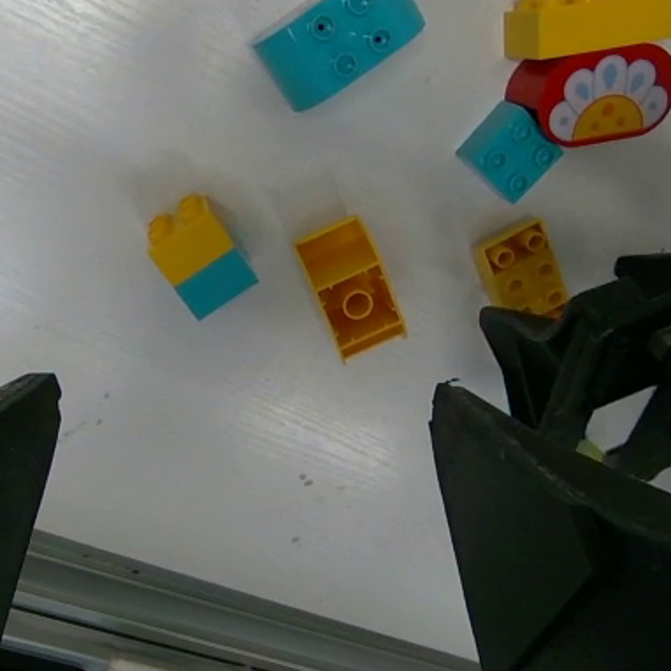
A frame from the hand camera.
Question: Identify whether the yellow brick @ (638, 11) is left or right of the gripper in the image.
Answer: Pretty sure it's right.

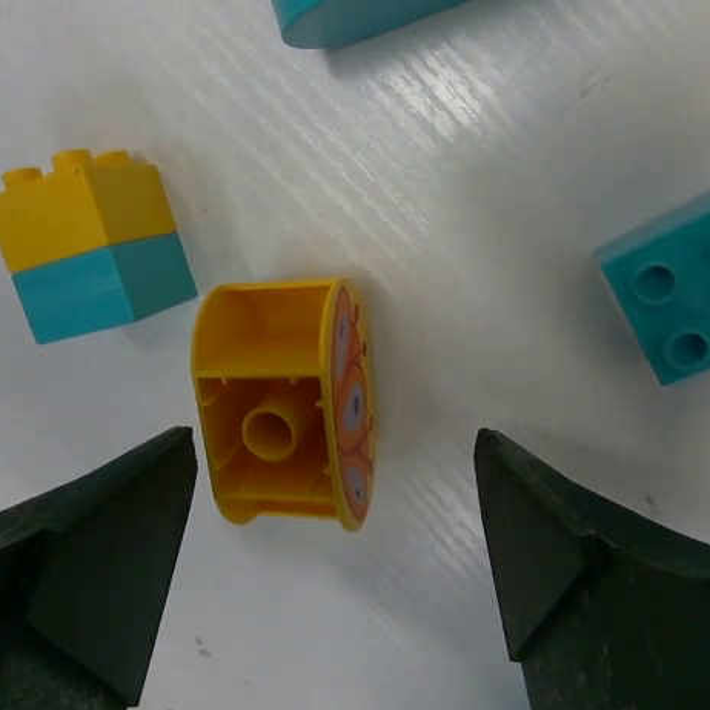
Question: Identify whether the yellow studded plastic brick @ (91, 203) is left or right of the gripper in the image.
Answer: Pretty sure it's left.

